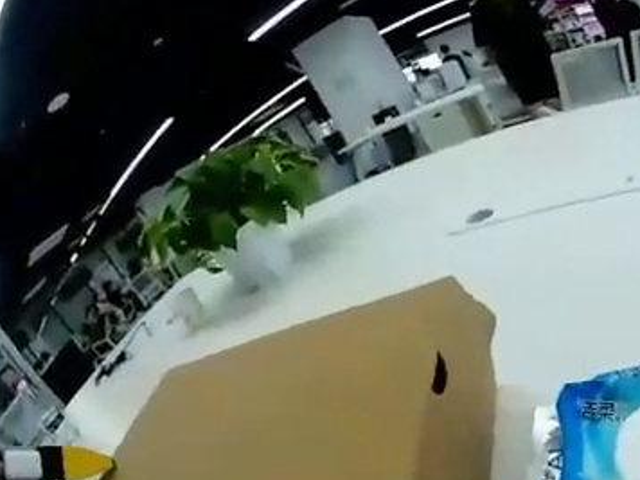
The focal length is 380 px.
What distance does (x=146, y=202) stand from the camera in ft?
19.72

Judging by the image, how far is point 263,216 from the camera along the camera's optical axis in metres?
0.69

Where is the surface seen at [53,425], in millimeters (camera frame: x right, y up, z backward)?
(-699, -399, -705)

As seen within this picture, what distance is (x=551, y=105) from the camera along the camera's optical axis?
6.277 ft

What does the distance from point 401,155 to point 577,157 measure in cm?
418.3

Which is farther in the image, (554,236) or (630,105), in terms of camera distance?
(630,105)

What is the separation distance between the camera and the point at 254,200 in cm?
69.4

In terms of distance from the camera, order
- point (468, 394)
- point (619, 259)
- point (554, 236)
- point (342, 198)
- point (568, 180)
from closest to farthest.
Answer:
1. point (468, 394)
2. point (619, 259)
3. point (554, 236)
4. point (568, 180)
5. point (342, 198)

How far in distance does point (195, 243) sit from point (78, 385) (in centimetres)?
214.2

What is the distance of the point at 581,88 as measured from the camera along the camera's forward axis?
1.51 metres

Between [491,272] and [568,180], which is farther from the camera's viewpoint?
[568,180]

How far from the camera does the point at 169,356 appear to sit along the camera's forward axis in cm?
76.0

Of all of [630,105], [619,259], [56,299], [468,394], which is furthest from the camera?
[56,299]

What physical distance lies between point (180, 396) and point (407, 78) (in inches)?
231.78

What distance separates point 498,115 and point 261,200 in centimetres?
270.9

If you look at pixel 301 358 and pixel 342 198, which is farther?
pixel 342 198

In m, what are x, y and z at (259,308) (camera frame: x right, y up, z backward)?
(-0.107, -0.117, -0.658)

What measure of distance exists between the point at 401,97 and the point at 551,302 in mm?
5601

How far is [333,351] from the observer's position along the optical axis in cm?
17.8

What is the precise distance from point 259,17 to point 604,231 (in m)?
4.51

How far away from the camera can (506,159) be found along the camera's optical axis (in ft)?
2.19

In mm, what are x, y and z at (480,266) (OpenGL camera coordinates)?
(165, -24, -369)

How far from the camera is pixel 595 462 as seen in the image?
0.10 metres
